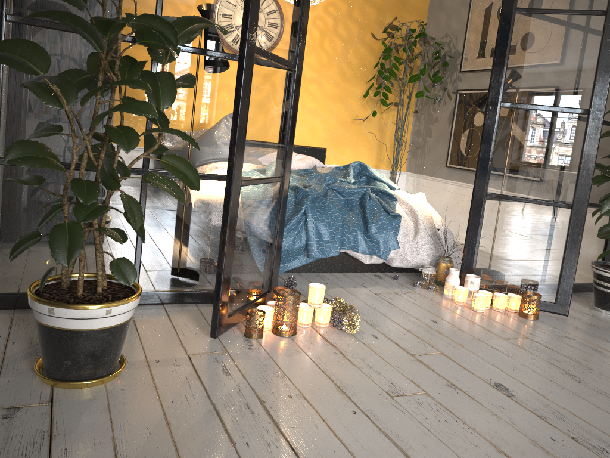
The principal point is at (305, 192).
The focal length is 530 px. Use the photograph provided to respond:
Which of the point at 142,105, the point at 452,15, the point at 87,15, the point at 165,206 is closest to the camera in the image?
the point at 142,105

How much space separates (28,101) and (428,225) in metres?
2.58

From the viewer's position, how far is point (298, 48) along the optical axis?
8.47 ft

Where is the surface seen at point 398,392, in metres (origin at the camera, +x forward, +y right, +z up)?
(1.94, 0.35, -0.73)

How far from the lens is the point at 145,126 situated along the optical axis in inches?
94.4

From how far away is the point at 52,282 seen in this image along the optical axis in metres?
1.86

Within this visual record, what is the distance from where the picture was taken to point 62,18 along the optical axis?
1.59 metres

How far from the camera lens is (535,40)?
3.10 metres

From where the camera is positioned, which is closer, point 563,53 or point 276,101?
point 276,101

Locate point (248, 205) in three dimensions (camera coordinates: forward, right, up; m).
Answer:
(2.32, -0.25, -0.06)

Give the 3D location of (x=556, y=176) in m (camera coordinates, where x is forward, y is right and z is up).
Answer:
(3.11, 1.48, 0.10)

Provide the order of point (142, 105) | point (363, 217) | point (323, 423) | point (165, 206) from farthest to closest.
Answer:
point (363, 217)
point (165, 206)
point (323, 423)
point (142, 105)

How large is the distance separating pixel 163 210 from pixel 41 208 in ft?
1.69

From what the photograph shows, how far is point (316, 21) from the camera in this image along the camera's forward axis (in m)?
5.49

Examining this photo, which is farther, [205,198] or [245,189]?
[205,198]

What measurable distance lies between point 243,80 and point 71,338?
3.63ft

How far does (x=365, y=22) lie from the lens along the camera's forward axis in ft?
18.8

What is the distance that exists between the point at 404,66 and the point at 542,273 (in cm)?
311

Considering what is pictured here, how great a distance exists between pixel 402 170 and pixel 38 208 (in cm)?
459

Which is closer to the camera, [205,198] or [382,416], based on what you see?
[382,416]

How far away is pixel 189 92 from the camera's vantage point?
2.46 metres

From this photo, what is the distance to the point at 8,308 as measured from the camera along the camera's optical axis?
2.26 meters

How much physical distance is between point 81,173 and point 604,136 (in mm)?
3082
